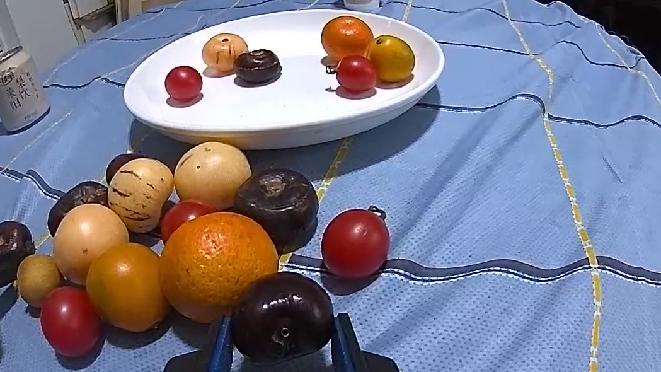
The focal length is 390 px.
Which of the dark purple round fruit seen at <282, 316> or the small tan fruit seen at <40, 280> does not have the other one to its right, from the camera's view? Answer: the dark purple round fruit
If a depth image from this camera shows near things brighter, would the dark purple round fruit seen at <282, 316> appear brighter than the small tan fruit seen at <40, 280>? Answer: yes
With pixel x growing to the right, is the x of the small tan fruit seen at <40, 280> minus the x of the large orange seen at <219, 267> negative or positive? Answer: negative
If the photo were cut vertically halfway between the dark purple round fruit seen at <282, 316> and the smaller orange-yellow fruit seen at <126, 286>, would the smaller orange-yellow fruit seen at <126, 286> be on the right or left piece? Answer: left
